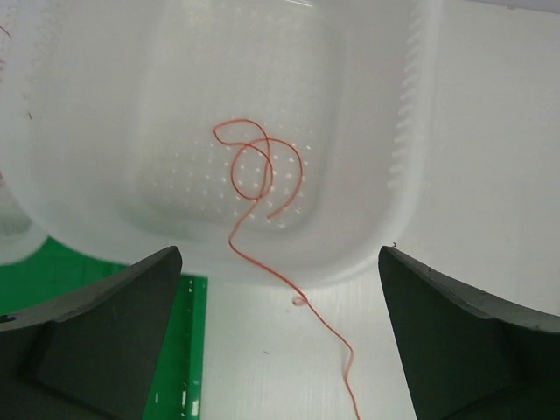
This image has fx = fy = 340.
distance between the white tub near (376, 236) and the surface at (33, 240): 25.4 cm
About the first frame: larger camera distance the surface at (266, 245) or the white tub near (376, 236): the surface at (266, 245)
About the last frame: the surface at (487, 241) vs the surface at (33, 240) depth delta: 14.4 cm
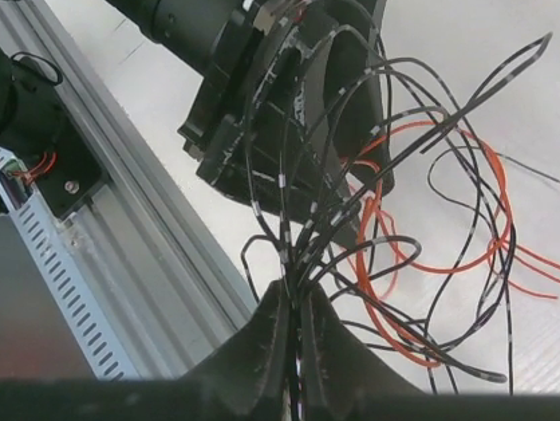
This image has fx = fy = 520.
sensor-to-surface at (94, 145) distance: 53.8 cm
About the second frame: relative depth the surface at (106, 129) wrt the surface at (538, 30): 12.5 cm
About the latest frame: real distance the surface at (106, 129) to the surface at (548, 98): 41.0 cm
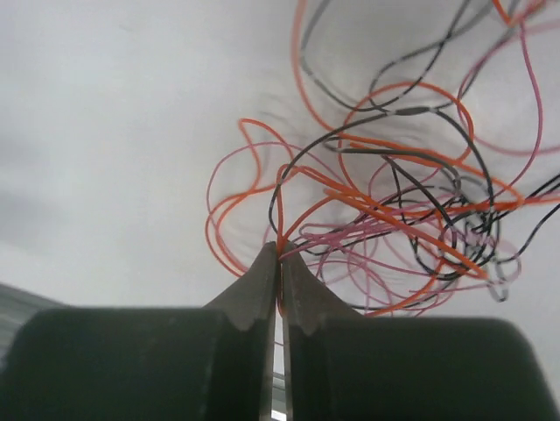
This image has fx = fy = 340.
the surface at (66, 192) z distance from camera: 24.6 cm
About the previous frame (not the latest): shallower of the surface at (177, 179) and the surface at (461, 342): the surface at (461, 342)
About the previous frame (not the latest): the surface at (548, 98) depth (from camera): 39.7 cm
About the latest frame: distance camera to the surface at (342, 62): 17.3 cm
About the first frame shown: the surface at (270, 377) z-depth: 36.7 cm
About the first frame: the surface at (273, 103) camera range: 39.2 cm
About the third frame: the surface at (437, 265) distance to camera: 21.1 cm
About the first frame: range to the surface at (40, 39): 23.5 cm
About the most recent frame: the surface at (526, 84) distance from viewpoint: 16.0 cm
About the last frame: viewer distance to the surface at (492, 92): 16.4 cm
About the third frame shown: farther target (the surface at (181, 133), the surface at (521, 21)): the surface at (181, 133)
